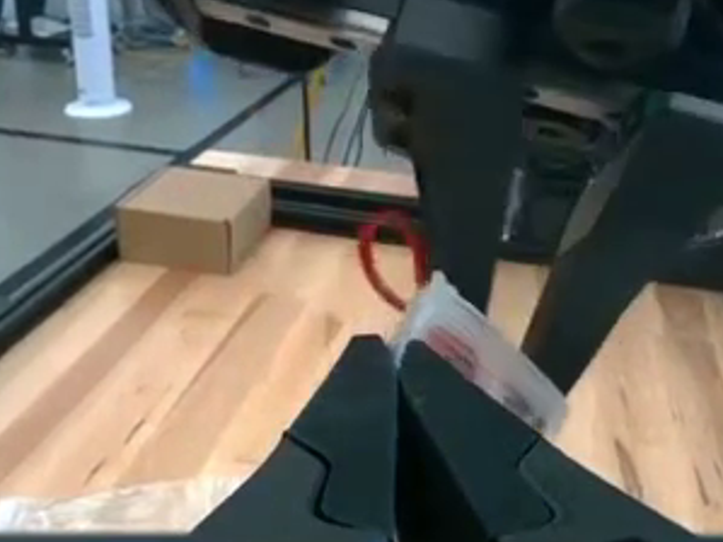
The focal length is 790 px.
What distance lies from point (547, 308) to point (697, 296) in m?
0.571

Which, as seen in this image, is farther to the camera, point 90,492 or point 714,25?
point 90,492

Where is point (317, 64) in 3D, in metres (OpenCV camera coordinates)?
(-0.012, -0.053, 0.199)

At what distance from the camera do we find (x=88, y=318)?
1.957ft

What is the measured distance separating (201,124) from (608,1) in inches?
133.07

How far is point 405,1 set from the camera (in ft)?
0.501

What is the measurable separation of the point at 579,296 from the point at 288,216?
0.612 m

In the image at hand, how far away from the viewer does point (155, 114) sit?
3509mm

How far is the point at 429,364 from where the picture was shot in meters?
0.096

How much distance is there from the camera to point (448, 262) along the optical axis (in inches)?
6.11

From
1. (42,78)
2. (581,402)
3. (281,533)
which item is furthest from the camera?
(42,78)

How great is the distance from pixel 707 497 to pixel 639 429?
2.48 inches

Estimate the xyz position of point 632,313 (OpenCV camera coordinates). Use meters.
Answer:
(0.216, 0.033, 0.645)

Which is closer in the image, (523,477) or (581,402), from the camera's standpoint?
(523,477)

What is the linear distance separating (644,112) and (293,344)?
45.1cm

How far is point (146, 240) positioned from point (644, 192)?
573 mm

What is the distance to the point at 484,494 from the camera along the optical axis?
6.6 centimetres

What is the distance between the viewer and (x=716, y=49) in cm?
15.6

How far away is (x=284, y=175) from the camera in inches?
33.30

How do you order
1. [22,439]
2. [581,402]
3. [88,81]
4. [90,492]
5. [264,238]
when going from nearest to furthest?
[90,492] → [22,439] → [581,402] → [264,238] → [88,81]

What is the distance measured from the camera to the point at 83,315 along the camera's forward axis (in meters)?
0.600

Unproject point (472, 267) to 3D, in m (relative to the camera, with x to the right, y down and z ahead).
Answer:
(0.021, -0.001, 0.155)

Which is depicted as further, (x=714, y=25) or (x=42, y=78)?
(x=42, y=78)
